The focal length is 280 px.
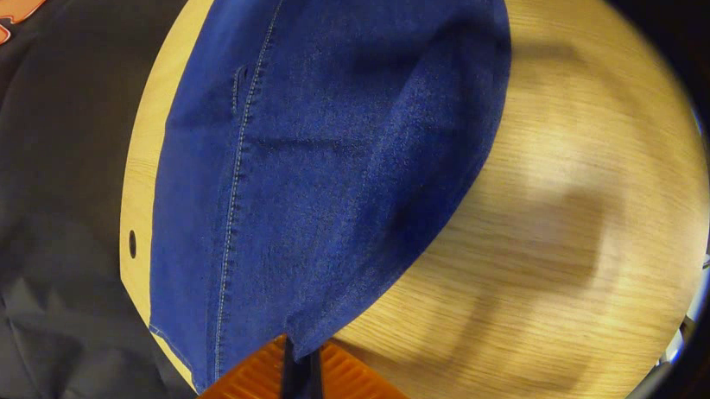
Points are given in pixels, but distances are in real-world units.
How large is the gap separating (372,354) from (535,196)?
0.101 metres

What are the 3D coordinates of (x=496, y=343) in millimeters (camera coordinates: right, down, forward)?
(58, 59, 83)

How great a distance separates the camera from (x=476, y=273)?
0.300ft

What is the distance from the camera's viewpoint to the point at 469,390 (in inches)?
3.28

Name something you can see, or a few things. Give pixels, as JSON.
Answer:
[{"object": "wooden table", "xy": [568, 193]}]

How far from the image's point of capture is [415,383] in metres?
0.097

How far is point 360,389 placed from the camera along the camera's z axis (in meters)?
0.076

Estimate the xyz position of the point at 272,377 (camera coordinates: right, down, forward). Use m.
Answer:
(-0.027, 0.076, 0.080)

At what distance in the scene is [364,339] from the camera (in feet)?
0.369

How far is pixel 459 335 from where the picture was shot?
92 mm

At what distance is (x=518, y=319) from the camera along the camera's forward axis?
80mm

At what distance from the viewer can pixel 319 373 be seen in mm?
85

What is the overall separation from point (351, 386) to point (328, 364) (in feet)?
0.059
